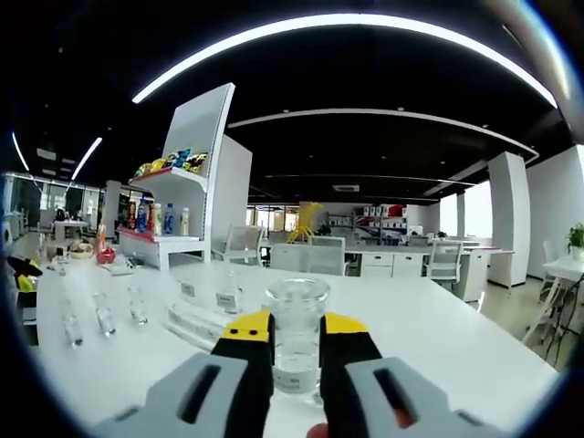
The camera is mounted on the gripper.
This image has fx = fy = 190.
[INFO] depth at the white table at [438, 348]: 272 mm
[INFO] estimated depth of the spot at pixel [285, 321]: 96 mm
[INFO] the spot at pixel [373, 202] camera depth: 5423 mm
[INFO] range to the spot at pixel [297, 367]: 94 mm
